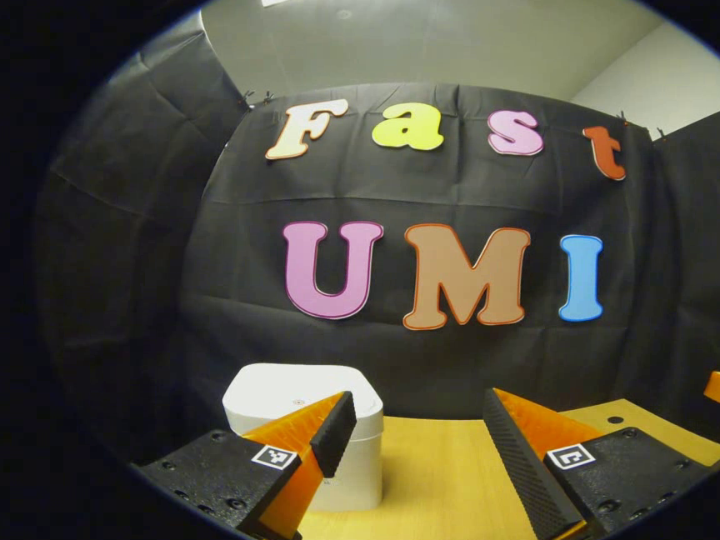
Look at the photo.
depth of pixel column 258, row 421: 24.3 centimeters
distance from camera to pixel column 352, row 350: 68.1 centimeters
depth reading for the white desktop garbage bin located at column 363, row 464: 26.0 centimeters
sensor-to-pixel column 469, row 77 distance: 141.3 centimeters
pixel column 537, row 235 range from camera: 56.2 centimeters
pixel column 295, row 213 depth estimate: 74.7 centimeters
range pixel column 276, row 251 to the white desktop garbage bin located at column 363, row 464: 64.7 centimeters
